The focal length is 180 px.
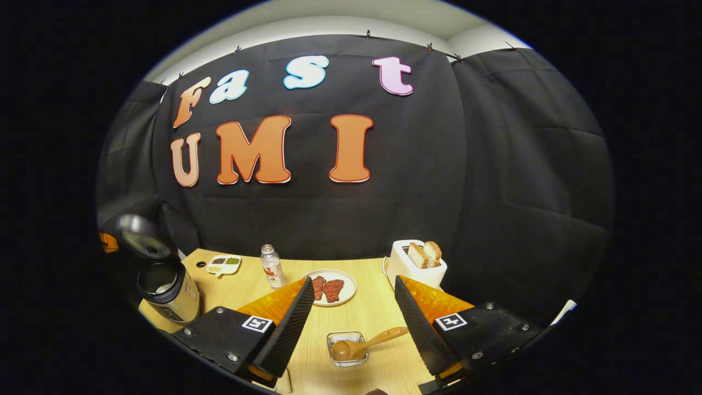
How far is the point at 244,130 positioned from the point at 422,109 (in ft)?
2.62

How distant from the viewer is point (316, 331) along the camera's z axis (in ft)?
1.11

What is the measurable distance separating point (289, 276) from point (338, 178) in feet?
1.60

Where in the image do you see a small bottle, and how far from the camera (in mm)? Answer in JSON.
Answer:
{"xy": [270, 266], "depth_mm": 473}

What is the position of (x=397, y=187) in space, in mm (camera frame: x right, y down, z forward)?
(195, -64, 733)

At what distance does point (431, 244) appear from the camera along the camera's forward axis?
47.2cm

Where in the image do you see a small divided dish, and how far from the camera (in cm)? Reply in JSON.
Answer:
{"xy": [222, 264], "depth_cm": 57.1}

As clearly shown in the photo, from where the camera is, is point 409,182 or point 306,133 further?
point 409,182

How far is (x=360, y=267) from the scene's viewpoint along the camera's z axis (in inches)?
26.50

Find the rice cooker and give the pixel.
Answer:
[167,293]

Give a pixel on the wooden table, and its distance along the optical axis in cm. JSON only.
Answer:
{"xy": [378, 318], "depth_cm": 39.4}

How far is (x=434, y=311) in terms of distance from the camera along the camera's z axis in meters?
0.08

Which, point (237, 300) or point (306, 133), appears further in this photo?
point (306, 133)

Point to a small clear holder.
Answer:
[337, 359]

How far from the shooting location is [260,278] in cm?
55.1

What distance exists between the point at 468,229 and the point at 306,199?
768 mm

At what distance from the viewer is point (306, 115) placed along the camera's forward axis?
0.62 meters

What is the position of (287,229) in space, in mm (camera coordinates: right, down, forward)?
(-282, 142, 730)

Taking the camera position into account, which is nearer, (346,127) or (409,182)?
(346,127)

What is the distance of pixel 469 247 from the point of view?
683 mm

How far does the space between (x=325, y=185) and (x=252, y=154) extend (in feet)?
1.15

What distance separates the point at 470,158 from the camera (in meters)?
0.70
